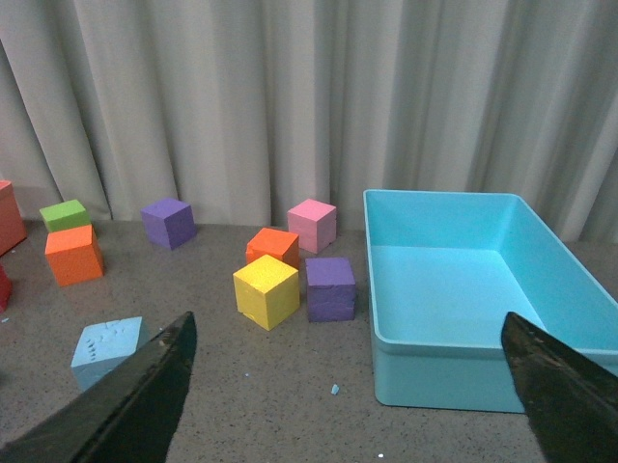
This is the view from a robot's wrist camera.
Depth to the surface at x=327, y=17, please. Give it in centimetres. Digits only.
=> 55.9
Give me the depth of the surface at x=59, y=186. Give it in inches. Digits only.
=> 27.5
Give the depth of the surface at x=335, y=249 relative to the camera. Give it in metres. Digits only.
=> 0.657
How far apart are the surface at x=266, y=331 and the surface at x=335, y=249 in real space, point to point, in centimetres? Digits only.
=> 22.2
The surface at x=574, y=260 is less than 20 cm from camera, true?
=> no
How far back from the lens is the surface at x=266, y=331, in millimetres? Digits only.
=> 482
